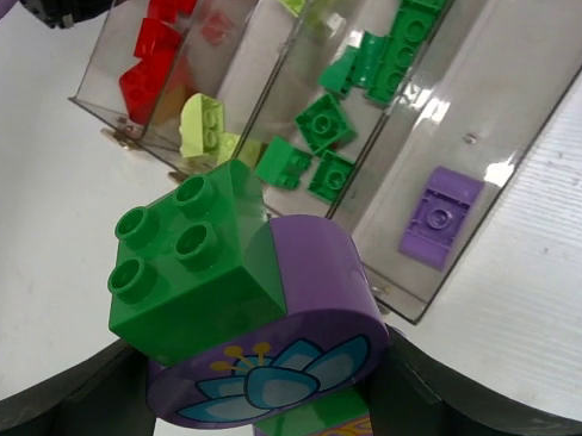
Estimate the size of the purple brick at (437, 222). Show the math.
True span ~ 5.9 cm
Opposite edges: (420, 260), (460, 174)
Span in the image = sqrt((460 - 420)**2 + (260 - 174)**2) = 95 px
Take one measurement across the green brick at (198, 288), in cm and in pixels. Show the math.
True span ~ 3.8 cm
Opposite edges: (160, 199), (222, 342)
Span in the image = sqrt((222 - 160)**2 + (342 - 199)**2) = 156 px
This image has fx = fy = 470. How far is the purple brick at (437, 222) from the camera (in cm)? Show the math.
Distance = focal length * true span / span in the image = 470 * 5.9 / 95 = 29.2 cm
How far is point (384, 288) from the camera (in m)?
0.34
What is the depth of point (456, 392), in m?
0.09
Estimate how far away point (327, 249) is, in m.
0.12
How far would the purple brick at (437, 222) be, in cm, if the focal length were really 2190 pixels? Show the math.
Distance = focal length * true span / span in the image = 2190 * 5.9 / 95 = 136.0 cm
